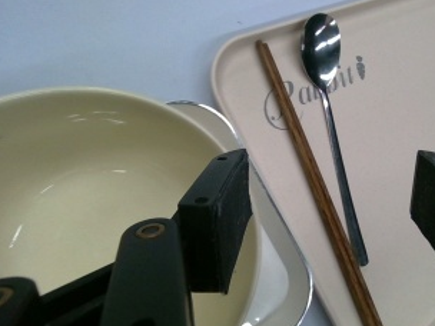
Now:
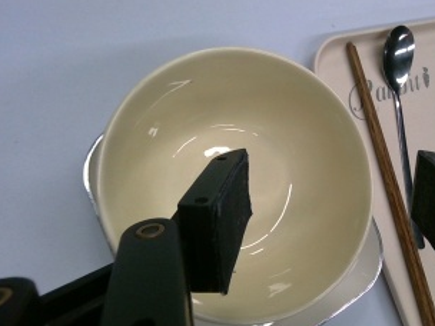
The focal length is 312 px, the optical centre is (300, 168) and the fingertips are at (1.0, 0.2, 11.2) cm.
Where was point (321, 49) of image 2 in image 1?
[219, 54]
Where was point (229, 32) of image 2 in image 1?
[99, 48]
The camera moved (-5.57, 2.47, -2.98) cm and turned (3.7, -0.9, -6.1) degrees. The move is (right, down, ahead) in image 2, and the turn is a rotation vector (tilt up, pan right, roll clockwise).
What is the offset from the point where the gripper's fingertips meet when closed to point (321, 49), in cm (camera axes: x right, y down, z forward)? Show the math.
Match in image 1: (219, 54)
Lens distortion: small
Corrected for the turn = (219, 54) rotated by (-3.7, 0.9, 6.1) degrees = (237, 69)
Disparity in x = 237 − 321 = -84 px
Pixels from centre = 237 − 300 = -63 px
Depth = (focal length × move right − pixels from centre × move ahead) ÷ disparity = (312 × (-5.57) − (-63) × (-2.98)) ÷ (-84) = (-1737.84 − 187.74) ÷ (-84) = -1925.58 ÷ (-84) = 22.9 cm
Right of the camera = (x − centre x) × depth ÷ focal length = (321 − 300) × 22.9 ÷ 312 = 1.5 cm
Down from the camera = (y − centre y) × depth ÷ focal length = (49 − 168) × 22.9 ÷ 312 = -8.7 cm
Offset = (right, down, depth) − fingertips = (1.5, -8.7, 22.9) − (1.0, 0.2, 11.2) = (0.5, -8.9, 11.7) cm
Between the fingers? no
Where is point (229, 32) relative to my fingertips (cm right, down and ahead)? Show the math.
Match in image 1: (99, 48)
Lens distortion: small
Corrected for the turn = (99, 48) rotated by (-3.7, 0.9, 6.1) degrees = (123, 52)
Disparity in x = 123 − 229 = -106 px
Pixels from centre = 123 − 300 = -177 px
Depth = (focal length × move right − pixels from centre × move ahead) ÷ disparity = (312 × (-5.57) − (-177) × (-2.98)) ÷ (-106) = (-1737.84 − 527.46) ÷ (-106) = -2265.3 ÷ (-106) = 21.4 cm
Right of the camera ≈ -4.9 cm
Down from the camera ≈ -9.5 cm
Offset = (right, down, depth) − fingertips = (-4.9, -9.5, 21.4) − (1.0, 0.2, 11.2) = (-5.9, -9.7, 10.2) cm
Between the fingers? no
